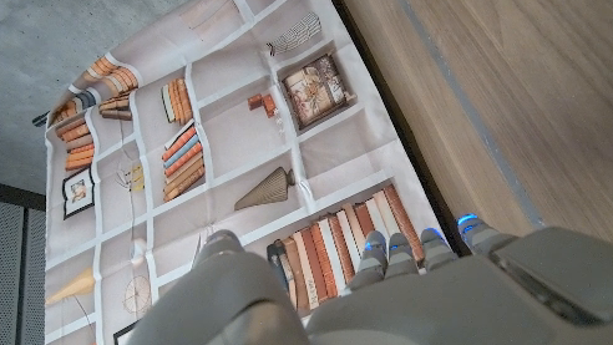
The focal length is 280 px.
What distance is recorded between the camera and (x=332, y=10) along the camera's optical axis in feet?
2.202

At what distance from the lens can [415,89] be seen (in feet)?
1.295

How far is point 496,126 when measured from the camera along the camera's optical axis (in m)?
0.224

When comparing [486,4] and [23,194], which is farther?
[23,194]

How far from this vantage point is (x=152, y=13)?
0.930m

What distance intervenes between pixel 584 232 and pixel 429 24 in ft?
0.713

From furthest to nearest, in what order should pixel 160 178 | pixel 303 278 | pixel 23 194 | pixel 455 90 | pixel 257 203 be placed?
1. pixel 23 194
2. pixel 160 178
3. pixel 257 203
4. pixel 303 278
5. pixel 455 90

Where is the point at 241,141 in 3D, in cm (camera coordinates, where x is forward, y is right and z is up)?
(63.7, -14.3, 6.0)

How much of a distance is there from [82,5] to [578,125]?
1128mm

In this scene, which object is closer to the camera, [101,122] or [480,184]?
[480,184]

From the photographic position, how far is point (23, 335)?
1.059 metres

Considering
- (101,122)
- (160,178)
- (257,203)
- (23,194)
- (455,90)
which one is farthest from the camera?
(23,194)

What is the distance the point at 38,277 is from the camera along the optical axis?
118.4cm

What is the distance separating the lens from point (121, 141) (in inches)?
29.29

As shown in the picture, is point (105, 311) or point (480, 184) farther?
point (105, 311)

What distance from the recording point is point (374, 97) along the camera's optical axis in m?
0.542

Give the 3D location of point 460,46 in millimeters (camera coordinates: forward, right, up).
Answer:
(242, 133, 98)

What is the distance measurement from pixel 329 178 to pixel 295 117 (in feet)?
0.547

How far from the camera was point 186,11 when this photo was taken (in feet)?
2.500

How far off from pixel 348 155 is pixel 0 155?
138.8 centimetres

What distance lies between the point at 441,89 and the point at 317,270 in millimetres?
311

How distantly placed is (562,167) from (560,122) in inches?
1.09

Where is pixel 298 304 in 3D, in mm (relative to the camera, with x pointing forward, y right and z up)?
(446, -13, -205)
